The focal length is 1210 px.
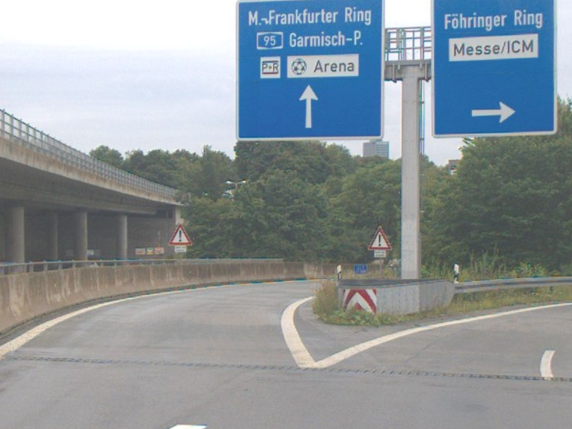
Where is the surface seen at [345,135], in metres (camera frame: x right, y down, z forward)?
(1.88, -2.38, 38.70)

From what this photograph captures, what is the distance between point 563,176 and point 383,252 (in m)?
9.30

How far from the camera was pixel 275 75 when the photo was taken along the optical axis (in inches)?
1538

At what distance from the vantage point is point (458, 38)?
37936 mm

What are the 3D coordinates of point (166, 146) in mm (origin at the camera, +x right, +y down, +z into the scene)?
(-3845, -2104, 38696)

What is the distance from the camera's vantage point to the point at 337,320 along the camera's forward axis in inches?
1163

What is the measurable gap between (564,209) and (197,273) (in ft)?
56.2

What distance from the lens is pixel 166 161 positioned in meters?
39.2

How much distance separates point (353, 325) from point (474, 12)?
12.3 meters

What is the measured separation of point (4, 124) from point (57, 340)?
25.5 metres

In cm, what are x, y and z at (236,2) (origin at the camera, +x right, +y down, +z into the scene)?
(-161, -649, 3911)

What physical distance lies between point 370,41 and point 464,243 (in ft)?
57.2

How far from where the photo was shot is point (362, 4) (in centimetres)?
3849

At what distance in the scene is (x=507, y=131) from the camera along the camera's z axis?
3770cm

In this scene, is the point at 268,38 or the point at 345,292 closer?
the point at 345,292

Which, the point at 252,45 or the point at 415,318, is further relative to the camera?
the point at 252,45

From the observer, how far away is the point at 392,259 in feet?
187

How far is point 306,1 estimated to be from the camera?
38828 millimetres

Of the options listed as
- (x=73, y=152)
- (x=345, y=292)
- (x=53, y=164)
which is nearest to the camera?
(x=345, y=292)

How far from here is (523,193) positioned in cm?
5149

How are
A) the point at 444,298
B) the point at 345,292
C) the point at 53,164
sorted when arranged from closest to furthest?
1. the point at 345,292
2. the point at 444,298
3. the point at 53,164

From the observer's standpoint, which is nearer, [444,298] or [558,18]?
[444,298]

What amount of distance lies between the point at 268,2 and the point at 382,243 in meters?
20.4
